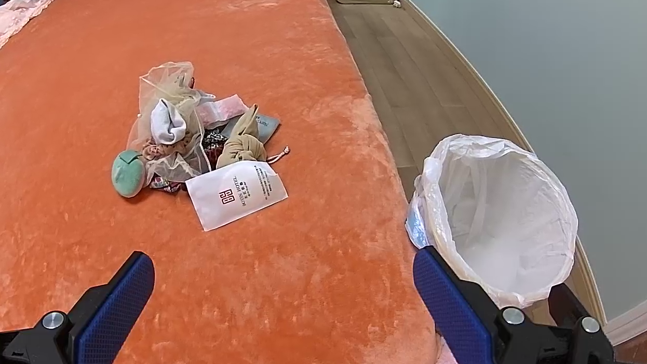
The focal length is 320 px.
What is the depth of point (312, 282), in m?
0.325
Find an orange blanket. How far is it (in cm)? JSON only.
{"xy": [290, 315], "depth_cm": 30.2}
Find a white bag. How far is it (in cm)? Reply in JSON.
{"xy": [235, 191], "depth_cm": 37.7}
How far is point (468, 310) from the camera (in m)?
0.070
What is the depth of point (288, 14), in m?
0.769
